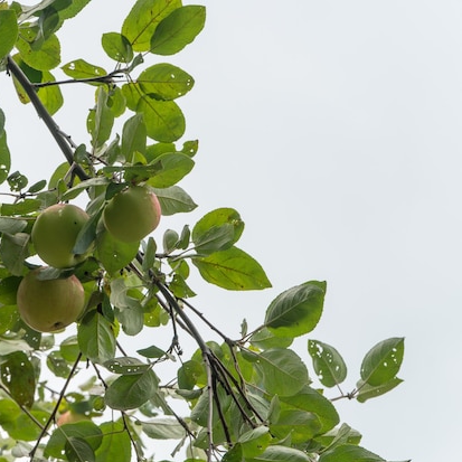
Q: How wide is the ripe apple at (49, 301) where the fingers would close on it? I need it in feet.
A: About 0.2 ft
Q: Report the depth value at the cluster of apple at (62, 255). I need it in feet.
A: About 4.2 ft
Q: Along its longest axis, how long is the green leaf at (232, 270)? I need it in feet.
A: About 0.3 ft
Q: How far from the camera would you say the ripe apple at (49, 301) is? I need it in feet.
A: About 4.3 ft
Q: What is the longest measurement of the cluster of apple at (62, 255)? I need it in feet.
A: About 0.6 ft
